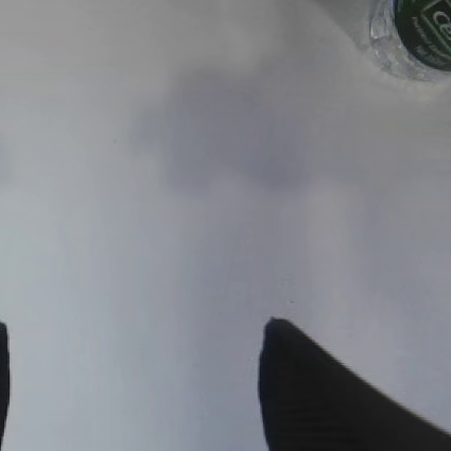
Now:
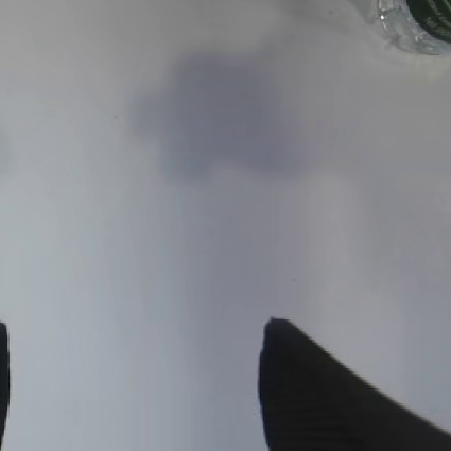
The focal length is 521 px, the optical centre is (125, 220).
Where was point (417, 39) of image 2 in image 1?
[409, 66]
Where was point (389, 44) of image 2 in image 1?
[382, 70]
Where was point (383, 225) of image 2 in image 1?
[377, 245]
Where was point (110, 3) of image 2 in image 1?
[112, 29]
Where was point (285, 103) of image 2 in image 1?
[281, 126]
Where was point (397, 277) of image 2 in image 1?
[391, 297]
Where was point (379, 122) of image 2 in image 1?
[372, 145]
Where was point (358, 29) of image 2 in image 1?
[351, 55]
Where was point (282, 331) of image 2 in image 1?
on the gripper
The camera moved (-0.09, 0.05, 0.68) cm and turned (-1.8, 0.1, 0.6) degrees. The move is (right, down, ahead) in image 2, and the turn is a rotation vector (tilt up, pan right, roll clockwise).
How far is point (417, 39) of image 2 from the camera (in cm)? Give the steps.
In image 1: (409, 66)
Lens distortion: small
Without the rotation = (409, 66) rotated by (1.8, -0.1, -0.6) degrees = (409, 45)
Parallax in x = 409 - 417 = -8 px, too small to triangulate
Depth by eye ~ 27.0 cm
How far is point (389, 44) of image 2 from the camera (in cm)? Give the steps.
In image 1: (382, 70)
Lens distortion: small
Without the rotation = (382, 70) rotated by (1.8, -0.1, -0.6) degrees = (382, 50)
Parallax in x = 382 - 389 = -7 px, too small to triangulate
Depth by eye ~ 28.5 cm
